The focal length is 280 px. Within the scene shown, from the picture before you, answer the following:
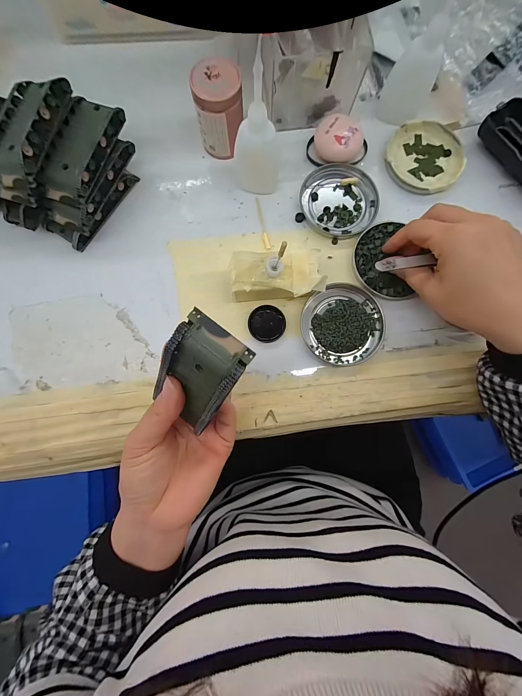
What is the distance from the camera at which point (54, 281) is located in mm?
286

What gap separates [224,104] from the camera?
0.814ft

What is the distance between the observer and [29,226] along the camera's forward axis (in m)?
0.27

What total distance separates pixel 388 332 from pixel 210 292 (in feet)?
0.59

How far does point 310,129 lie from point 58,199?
262 millimetres

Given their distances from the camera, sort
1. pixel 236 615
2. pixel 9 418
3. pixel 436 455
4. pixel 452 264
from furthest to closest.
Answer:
pixel 436 455 > pixel 9 418 > pixel 452 264 > pixel 236 615

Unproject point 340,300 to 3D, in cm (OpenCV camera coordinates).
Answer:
(7.9, -4.7, 28.3)

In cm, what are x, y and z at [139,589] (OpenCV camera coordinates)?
(-9.4, 18.6, 21.9)

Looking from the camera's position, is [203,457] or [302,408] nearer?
[203,457]

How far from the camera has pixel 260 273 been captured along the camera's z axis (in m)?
0.25

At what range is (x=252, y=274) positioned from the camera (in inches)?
10.05

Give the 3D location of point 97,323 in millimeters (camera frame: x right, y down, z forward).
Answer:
(-160, -24, 279)

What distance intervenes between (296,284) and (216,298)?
0.266ft

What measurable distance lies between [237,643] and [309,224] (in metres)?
0.33

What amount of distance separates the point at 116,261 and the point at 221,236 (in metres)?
0.11

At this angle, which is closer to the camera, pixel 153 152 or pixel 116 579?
pixel 116 579

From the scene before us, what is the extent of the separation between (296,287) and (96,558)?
0.27 metres

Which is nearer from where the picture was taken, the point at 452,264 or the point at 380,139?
the point at 452,264

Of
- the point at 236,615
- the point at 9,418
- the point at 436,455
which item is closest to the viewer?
the point at 236,615

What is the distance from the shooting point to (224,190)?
29.8 cm

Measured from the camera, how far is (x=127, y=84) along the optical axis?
306 mm

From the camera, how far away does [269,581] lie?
7.22 inches

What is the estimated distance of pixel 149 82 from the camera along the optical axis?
311 mm
